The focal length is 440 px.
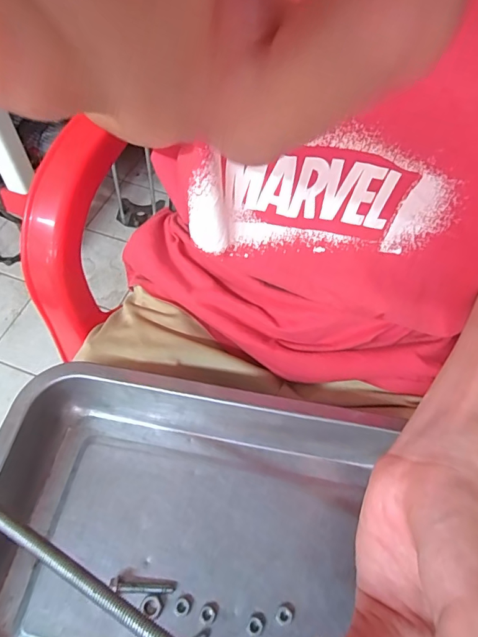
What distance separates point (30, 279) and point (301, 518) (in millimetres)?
326

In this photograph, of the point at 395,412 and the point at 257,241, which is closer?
the point at 257,241

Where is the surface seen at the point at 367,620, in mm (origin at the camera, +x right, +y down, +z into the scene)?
(56, 133, 192)

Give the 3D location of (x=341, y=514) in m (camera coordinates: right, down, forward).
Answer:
(0.074, 0.140, 0.313)

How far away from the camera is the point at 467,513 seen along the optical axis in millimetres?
170

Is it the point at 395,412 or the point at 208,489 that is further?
the point at 395,412

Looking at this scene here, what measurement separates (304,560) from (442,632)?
0.16 metres

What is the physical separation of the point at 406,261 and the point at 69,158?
31.4 cm

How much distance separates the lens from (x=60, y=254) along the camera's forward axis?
1.378 feet

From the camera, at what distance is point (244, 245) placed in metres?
0.30

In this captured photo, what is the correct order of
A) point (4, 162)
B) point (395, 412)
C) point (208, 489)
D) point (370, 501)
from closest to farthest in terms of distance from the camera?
point (370, 501), point (208, 489), point (395, 412), point (4, 162)

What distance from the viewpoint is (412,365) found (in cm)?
37.1

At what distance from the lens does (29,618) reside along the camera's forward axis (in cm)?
27.5

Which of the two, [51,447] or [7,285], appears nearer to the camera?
[51,447]

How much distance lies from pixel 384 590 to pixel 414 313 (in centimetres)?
20.4

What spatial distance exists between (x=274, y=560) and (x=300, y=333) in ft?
0.56

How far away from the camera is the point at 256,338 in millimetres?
367

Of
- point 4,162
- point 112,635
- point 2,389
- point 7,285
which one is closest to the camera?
point 112,635

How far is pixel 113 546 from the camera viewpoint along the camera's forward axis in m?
0.30

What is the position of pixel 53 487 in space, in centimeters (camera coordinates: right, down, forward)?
(-13.4, 12.2, 31.6)

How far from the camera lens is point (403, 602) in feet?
0.63

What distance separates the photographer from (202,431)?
0.34 m

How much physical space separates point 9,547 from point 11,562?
0.01 m
